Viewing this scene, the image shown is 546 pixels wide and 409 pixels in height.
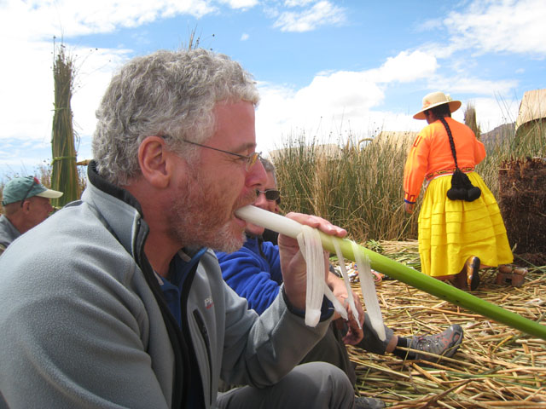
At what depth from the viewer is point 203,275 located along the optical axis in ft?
5.04

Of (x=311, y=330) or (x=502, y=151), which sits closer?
(x=311, y=330)

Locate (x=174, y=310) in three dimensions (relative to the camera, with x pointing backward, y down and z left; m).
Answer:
(-1.34, 0.36, 0.33)

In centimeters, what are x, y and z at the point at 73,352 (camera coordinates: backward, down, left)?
(-85, 32, 43)

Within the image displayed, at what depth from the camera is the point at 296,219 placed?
1432mm

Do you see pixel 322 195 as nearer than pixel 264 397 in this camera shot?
No

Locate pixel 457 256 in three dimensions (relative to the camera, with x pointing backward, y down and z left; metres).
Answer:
(-4.55, 0.60, -2.12)

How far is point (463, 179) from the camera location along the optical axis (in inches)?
178

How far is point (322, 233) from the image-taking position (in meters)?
1.37

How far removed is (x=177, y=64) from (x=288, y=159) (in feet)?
23.4

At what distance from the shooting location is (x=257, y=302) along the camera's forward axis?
2.15 meters

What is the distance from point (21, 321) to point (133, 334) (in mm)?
259

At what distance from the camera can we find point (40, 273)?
875 mm

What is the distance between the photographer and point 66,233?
1.02m

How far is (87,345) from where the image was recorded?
868mm

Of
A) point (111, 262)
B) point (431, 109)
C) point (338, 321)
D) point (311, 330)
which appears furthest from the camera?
point (431, 109)

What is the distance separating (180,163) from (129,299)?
1.66 feet

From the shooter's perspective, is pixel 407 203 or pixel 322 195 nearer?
pixel 407 203

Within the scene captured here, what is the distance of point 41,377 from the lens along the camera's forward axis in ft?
2.66

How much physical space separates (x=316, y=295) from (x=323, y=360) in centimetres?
99

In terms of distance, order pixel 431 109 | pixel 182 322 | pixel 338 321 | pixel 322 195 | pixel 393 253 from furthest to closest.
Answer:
pixel 322 195 → pixel 393 253 → pixel 431 109 → pixel 338 321 → pixel 182 322

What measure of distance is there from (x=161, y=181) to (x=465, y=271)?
4.32 meters

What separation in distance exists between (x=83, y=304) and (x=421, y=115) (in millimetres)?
4900
